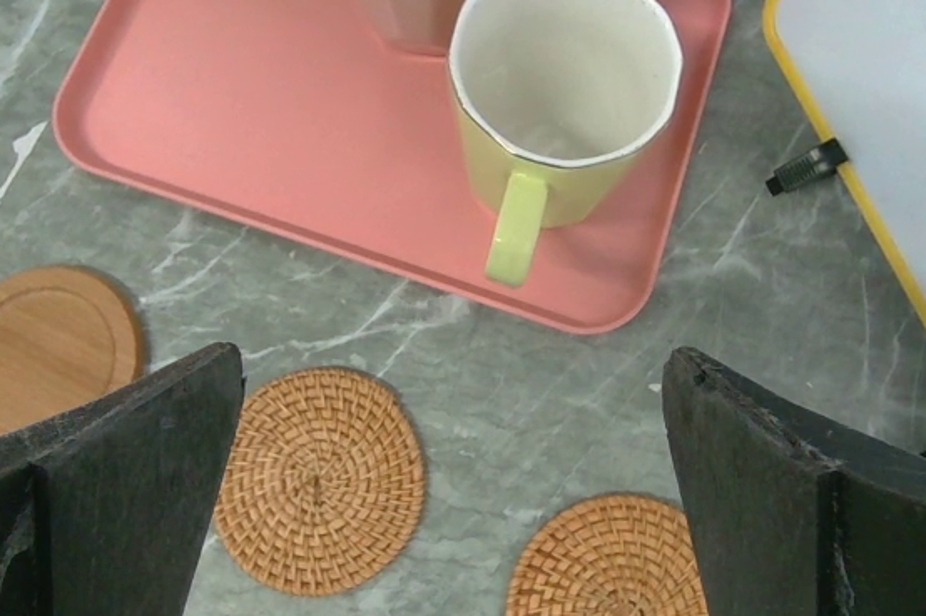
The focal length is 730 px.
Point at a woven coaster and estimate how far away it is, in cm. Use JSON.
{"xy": [605, 610], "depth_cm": 31.9}
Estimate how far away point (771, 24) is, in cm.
35.5
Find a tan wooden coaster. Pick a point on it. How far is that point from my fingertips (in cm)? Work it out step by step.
Where the fingertips would meet: at (451, 363), depth ≈ 14.9 cm
Tan wooden coaster: at (326, 474), depth ≈ 32.7 cm
Forward = object depth − fingertip depth = 32.7 − 14.9 = 17.8 cm
Right of the fingertips ≈ -6.3 cm
Down from the fingertips ≈ 7.3 cm
Total distance = √(forward² + right² + down²) = √(17.8² + (-6.3)² + 7.3²) = 20.2 cm
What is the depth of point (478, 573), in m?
0.325
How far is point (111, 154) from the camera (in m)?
0.360
